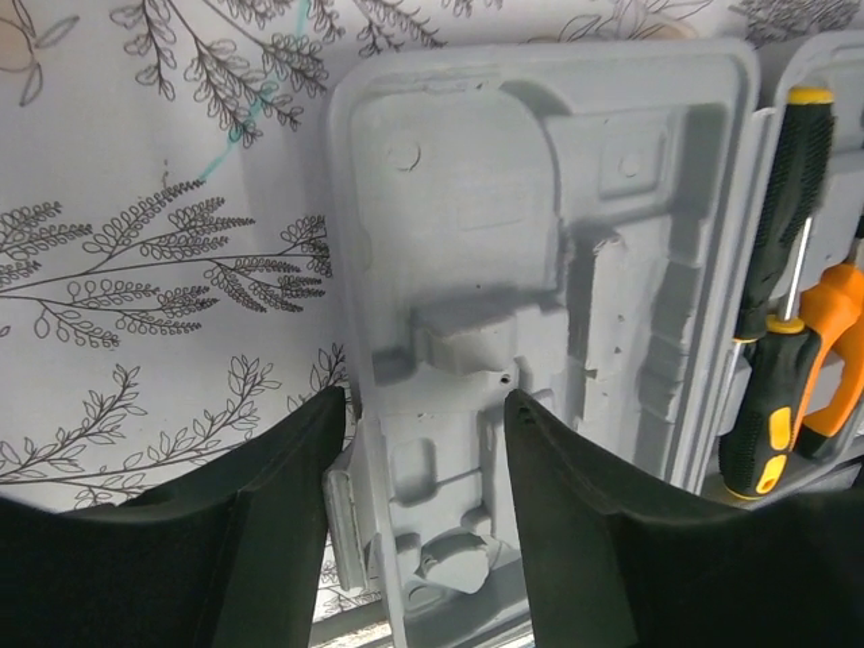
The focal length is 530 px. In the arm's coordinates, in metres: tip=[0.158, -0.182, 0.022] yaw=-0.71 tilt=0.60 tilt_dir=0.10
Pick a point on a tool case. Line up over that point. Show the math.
Tool case: at (547, 205)
Where the gripper would land: (421, 396)
Gap right in the image ~ 0.039 m
Gap up in the image ~ 0.050 m
Image right, in the arm's axes = (cos(yaw), sin(yaw)) = (cos(-0.71), sin(-0.71)) = (0.758, -0.652)
Image up, in the arm's axes = (-sin(yaw), cos(yaw)) = (0.652, 0.758)
Move = gap right * image right + gap up * image up = 0.039 * (0.758, -0.652) + 0.050 * (0.652, 0.758) = (0.062, 0.012) m
Target = tip + move = (0.158, -0.182) + (0.062, 0.012) = (0.220, -0.170) m
Length of the move = sqrt(0.062**2 + 0.012**2) = 0.063 m
Already lined up (within 0.02 m)? 0.063 >= 0.02, so no
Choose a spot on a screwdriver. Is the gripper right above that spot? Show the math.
Screwdriver: at (758, 446)
Where the gripper would land: (421, 396)
Gap right in the image ~ 0.151 m
Gap up in the image ~ -0.059 m
Image right, in the arm's axes = (cos(yaw), sin(yaw)) = (cos(-0.71), sin(-0.71)) = (0.758, -0.652)
Image up, in the arm's axes = (-sin(yaw), cos(yaw)) = (0.652, 0.758)
Move = gap right * image right + gap up * image up = 0.151 * (0.758, -0.652) + (-0.059) * (0.652, 0.758) = (0.076, -0.143) m
Target = tip + move = (0.158, -0.182) + (0.076, -0.143) = (0.234, -0.325) m
Length of the move = sqrt(0.076**2 + (-0.143)**2) = 0.162 m
Lined up (within 0.02 m)? 0.162 >= 0.02, so no
